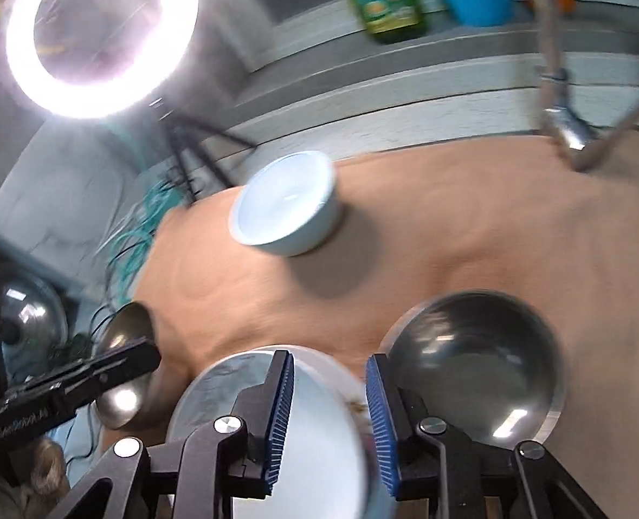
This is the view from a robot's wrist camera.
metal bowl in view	YES
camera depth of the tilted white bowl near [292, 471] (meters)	0.23
